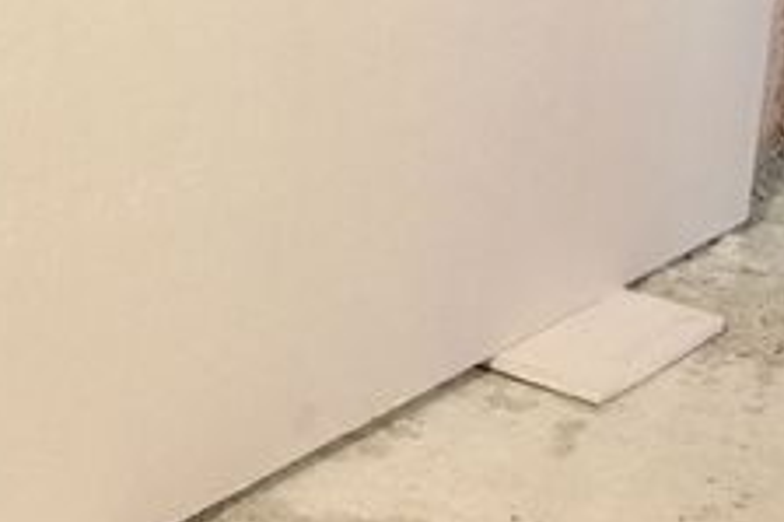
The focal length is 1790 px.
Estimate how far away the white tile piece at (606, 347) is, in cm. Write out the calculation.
Edges: (488, 365), (724, 319)
True size ≈ 20.4 cm
Size in pixels = √((724 - 488)² + (365 - 319)²) = 240 px
Depth = focal length · true size / size in pixels = 1790 · 20.4 / 240 = 152.2 cm
